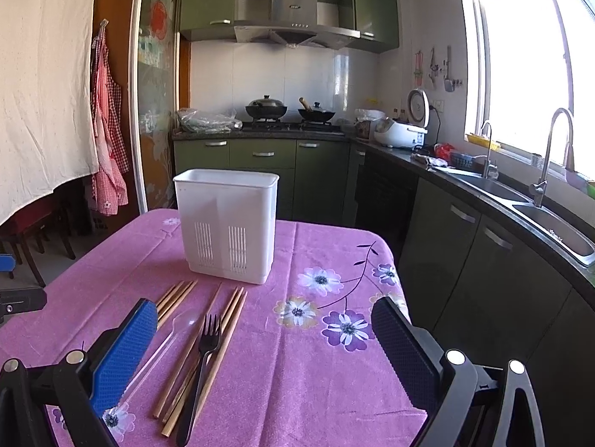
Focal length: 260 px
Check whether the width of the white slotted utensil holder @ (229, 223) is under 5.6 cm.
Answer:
No
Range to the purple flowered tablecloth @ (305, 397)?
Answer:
About 22.5 cm
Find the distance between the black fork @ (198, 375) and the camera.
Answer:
About 24.1 cm
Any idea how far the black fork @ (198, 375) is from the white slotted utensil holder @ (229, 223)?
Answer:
About 19.9 cm
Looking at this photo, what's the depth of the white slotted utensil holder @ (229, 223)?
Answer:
About 35.5 cm
